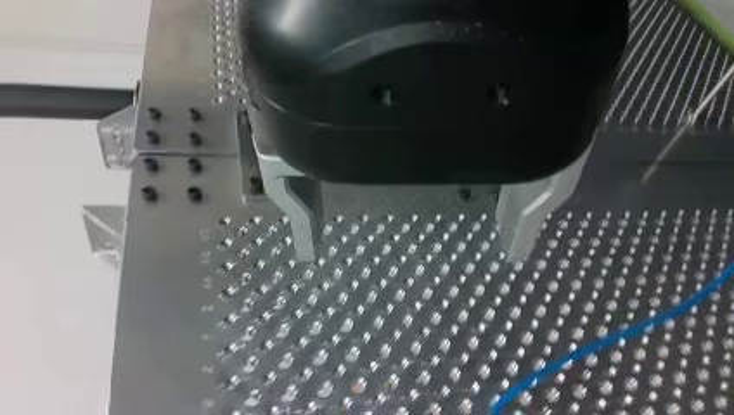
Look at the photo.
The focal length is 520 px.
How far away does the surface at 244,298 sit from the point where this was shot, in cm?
32.8
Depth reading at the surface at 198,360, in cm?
29.6
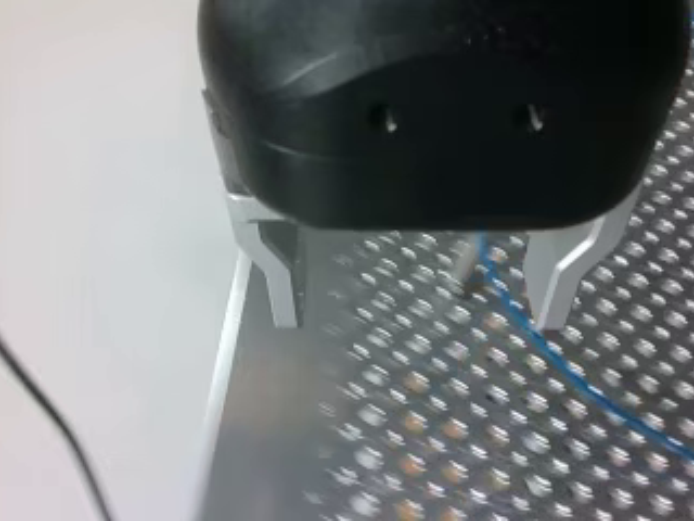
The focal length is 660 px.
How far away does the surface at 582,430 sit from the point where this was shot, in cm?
32.1
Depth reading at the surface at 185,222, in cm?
34.9
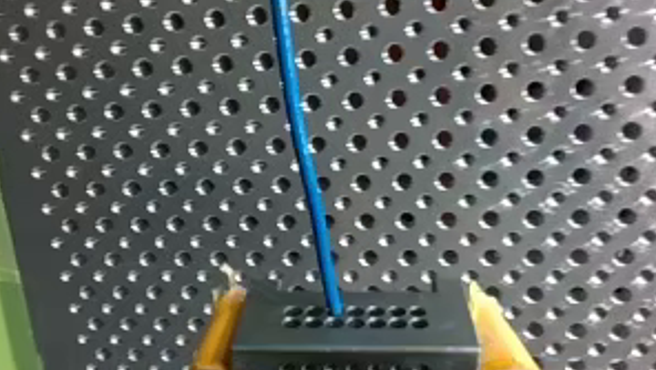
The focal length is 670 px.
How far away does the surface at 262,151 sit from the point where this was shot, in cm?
32.7
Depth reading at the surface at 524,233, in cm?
31.4
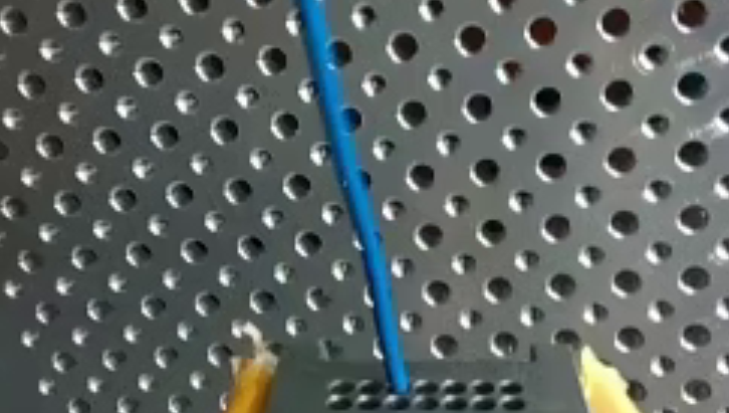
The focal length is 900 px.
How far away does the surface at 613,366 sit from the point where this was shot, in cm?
28.9
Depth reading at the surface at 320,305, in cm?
30.6
